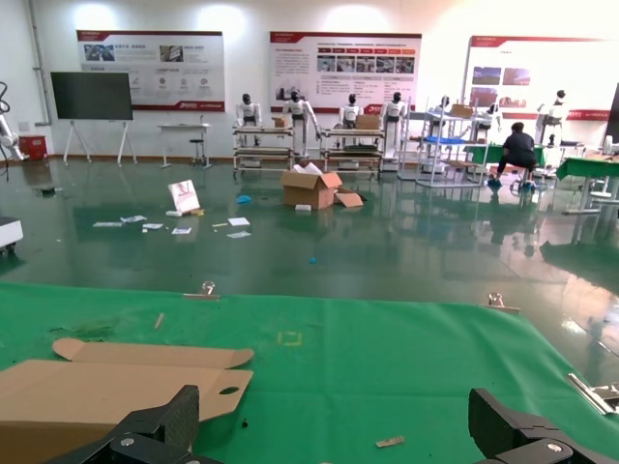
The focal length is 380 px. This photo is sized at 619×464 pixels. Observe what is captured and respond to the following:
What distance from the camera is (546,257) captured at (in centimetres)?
361.5

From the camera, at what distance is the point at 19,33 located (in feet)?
20.184

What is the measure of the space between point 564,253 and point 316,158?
4.395 meters

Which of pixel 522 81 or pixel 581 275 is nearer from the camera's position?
pixel 581 275

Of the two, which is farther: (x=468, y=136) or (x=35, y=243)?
(x=468, y=136)

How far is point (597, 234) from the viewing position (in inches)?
167.74

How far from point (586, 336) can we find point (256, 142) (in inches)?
225.26

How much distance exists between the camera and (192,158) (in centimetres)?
732.4

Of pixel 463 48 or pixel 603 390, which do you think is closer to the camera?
pixel 603 390

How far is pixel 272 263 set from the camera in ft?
10.218

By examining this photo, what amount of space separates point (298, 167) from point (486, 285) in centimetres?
242.2

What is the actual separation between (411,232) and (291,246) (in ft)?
4.516

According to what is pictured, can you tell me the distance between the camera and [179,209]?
399.6 centimetres

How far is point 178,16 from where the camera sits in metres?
6.525

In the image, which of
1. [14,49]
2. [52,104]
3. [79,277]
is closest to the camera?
[79,277]

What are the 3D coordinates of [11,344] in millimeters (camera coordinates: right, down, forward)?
(-475, 175, 593)

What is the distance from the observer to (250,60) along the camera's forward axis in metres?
6.821

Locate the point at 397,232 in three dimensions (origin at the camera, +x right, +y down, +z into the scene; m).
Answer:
(0.914, -0.020, 4.022)

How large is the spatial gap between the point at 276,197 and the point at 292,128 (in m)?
2.014

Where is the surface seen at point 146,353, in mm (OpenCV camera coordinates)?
(-254, 183, 579)

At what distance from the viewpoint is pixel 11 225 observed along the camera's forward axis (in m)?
2.899

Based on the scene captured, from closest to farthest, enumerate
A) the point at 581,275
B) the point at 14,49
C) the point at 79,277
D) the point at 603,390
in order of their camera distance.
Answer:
the point at 603,390, the point at 79,277, the point at 581,275, the point at 14,49

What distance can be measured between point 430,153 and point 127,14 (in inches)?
228.15
